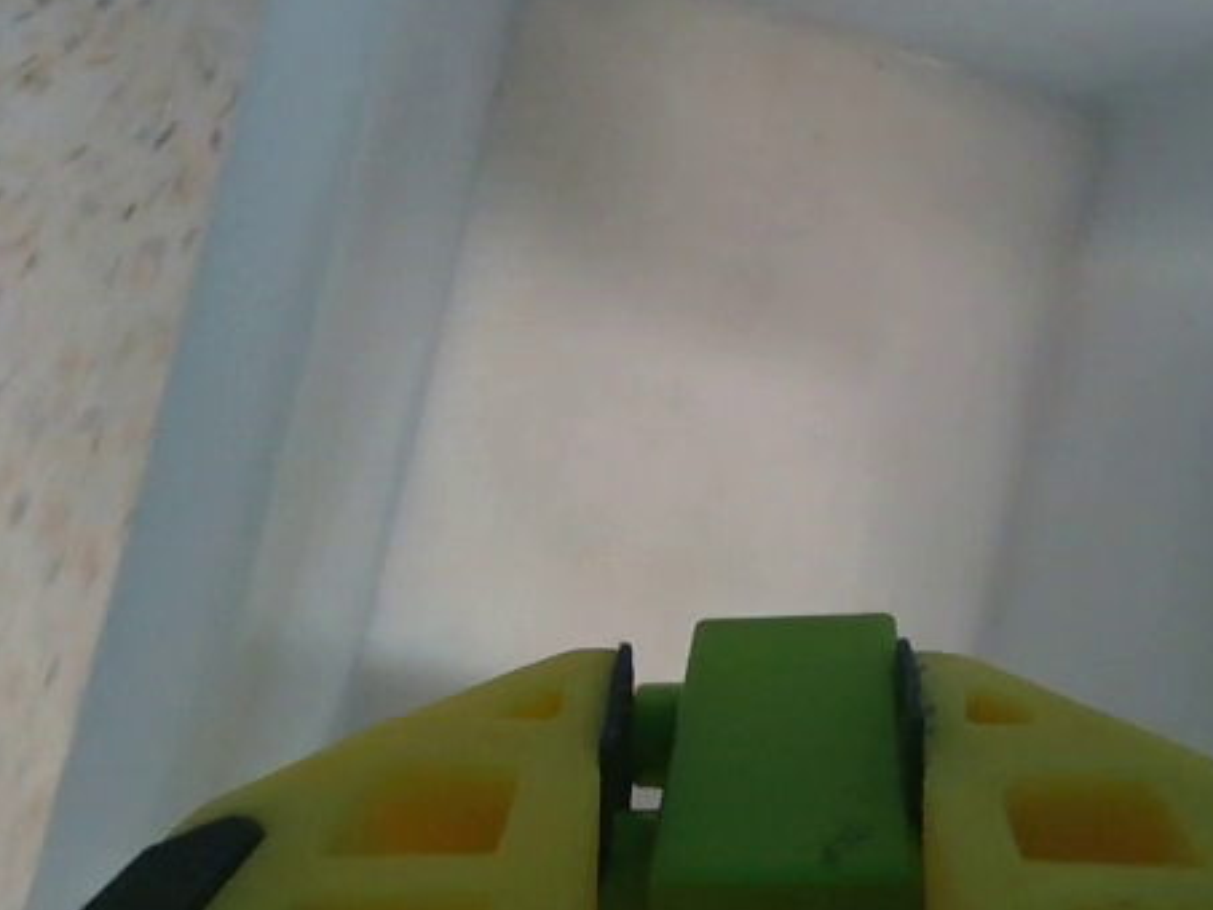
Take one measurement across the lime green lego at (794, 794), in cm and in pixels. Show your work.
True size ~ 1.7 cm
Endpoints: (668, 794), (901, 794)
Size in the image = 901 - 668 = 233 px
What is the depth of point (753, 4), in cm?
17.0
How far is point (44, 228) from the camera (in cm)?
15.2
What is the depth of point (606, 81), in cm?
16.6
